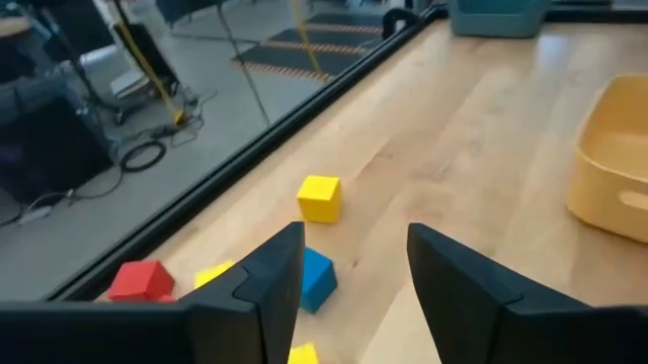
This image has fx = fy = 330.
If this photo were printed and then turned round through a half circle, which side would the yellow plastic bin near (609, 188) be on, left or right? Answer: left
If this photo were printed on clear film and viewed from the front, would the block near (143, 283) be on the right or left of the yellow cube near (320, 191)? Answer: left
Would lifting the block near (143, 283) straight up in the picture leave it on the right side of the image? Answer: no
To centre the yellow plastic bin near (609, 188) in the photo, should the camera be panned left or right? Answer: right
